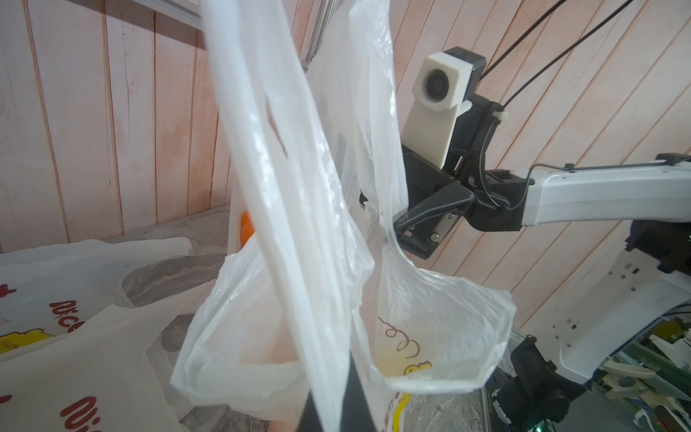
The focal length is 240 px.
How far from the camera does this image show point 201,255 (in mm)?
490

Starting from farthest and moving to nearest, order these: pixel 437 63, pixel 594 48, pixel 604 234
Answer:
1. pixel 604 234
2. pixel 594 48
3. pixel 437 63

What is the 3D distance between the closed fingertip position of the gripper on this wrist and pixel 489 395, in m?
0.535

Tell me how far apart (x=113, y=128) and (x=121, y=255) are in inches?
7.64

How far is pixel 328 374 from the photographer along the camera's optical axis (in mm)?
69

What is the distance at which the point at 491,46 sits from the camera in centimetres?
57.1

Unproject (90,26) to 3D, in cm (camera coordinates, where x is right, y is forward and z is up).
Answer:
(-33.5, 32.6, 24.7)

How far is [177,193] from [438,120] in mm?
564

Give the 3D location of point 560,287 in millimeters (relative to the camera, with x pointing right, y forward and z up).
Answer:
(585, 637, -164)

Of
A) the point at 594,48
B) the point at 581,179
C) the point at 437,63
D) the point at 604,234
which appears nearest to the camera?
the point at 437,63

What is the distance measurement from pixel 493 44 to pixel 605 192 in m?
0.486

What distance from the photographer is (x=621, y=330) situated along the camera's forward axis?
332 millimetres

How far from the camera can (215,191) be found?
63.5 centimetres

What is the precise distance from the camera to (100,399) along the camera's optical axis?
0.802 ft

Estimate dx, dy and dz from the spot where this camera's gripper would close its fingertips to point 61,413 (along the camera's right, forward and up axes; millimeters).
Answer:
(-262, 131, -118)

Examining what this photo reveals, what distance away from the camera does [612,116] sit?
0.524m

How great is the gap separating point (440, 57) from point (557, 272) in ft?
2.338

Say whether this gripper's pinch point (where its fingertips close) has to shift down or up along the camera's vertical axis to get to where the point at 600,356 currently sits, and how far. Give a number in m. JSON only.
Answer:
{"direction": "down", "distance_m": 0.133}

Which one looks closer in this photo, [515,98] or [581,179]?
[581,179]

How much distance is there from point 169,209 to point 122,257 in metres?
0.175

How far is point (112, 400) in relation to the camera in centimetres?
24.8

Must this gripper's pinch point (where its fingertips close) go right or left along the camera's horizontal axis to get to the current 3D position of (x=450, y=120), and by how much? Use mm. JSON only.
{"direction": "right", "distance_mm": 89}

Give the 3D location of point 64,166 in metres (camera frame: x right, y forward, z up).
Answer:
(-0.414, 0.363, 0.078)

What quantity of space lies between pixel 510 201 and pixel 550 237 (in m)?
0.508

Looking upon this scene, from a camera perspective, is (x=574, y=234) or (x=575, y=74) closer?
(x=575, y=74)

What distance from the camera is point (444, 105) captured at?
0.603 feet
